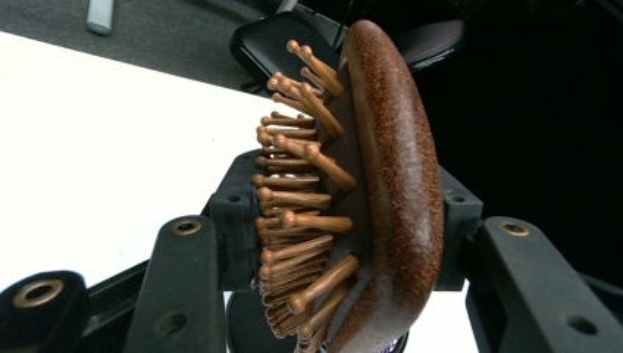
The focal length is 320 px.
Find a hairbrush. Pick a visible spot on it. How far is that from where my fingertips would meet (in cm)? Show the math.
Where the fingertips would meet: at (339, 182), depth ≈ 11.2 cm
Hairbrush: at (348, 222), depth ≈ 7.7 cm
Forward = object depth − fingertip depth = 7.7 − 11.2 = -3.5 cm
Right of the fingertips ≈ -0.1 cm
Down from the fingertips ≈ 0.9 cm
Straight-line distance = √(forward² + right² + down²) = √((-3.5)² + (-0.1)² + 0.9²) = 3.6 cm
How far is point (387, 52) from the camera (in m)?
0.081
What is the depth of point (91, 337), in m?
0.061
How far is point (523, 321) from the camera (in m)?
0.055
